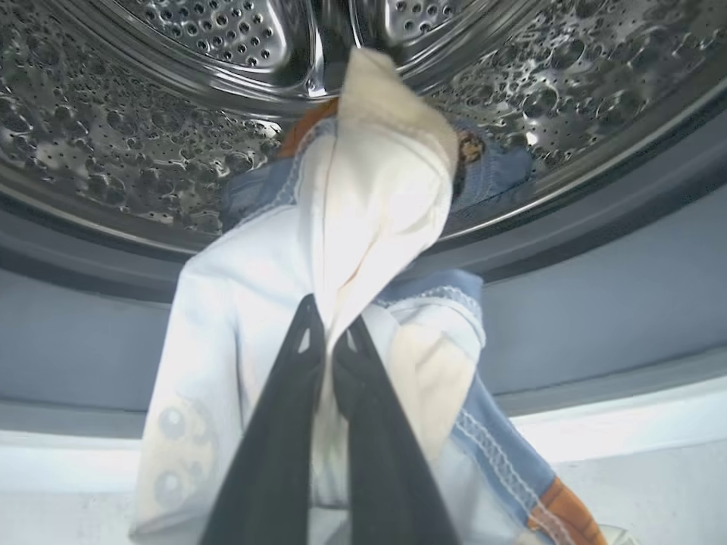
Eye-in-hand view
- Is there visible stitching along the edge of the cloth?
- Yes, pale stitching runs along its blue edge.
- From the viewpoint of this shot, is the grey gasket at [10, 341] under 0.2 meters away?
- Yes.
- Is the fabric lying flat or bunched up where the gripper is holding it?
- It is bunched up and pinched into folds.
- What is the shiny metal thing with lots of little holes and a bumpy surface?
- A washing machine or dryer drum
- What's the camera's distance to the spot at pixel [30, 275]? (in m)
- About 0.137 meters from the camera.
